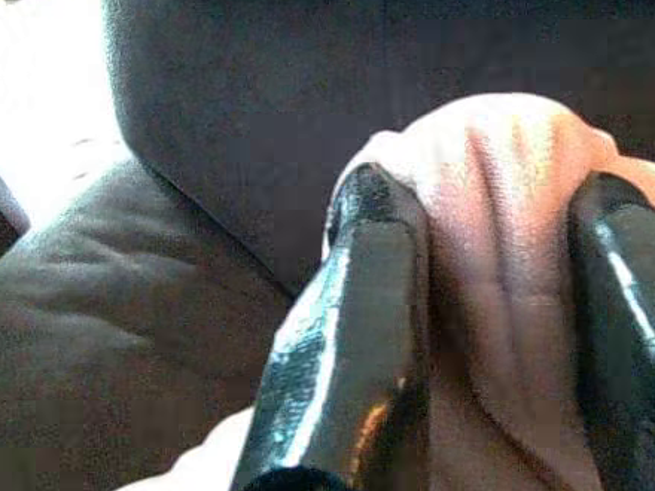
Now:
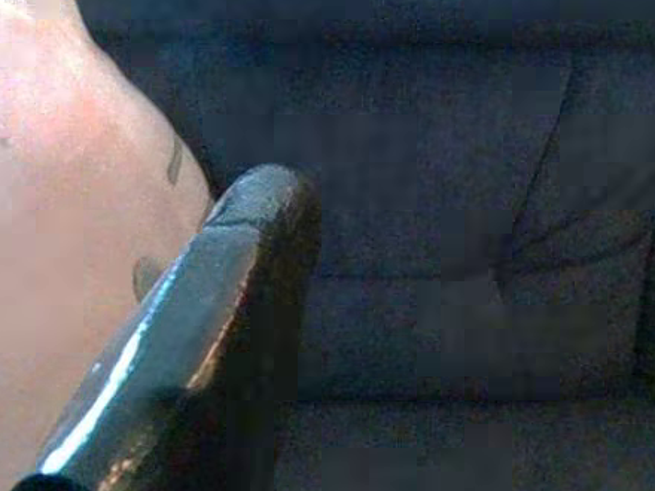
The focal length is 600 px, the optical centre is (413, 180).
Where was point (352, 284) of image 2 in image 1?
hidden
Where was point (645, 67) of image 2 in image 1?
out of view
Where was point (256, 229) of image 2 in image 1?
on the gripper
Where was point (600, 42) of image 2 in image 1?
out of view
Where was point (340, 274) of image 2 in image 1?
hidden
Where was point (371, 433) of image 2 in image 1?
hidden
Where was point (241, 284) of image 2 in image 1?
on the gripper
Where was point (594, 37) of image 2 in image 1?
out of view
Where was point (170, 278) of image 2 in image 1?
on the gripper
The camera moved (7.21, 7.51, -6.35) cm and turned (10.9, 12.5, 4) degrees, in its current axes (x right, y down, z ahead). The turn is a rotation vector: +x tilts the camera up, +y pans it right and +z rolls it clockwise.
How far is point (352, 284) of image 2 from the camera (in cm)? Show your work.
Match in image 1: hidden, so can't triangulate
Depth by eye ≈ 50.0 cm
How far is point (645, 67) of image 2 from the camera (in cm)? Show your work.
Match in image 1: out of view, so can't triangulate
Depth by eye ≈ 48.5 cm
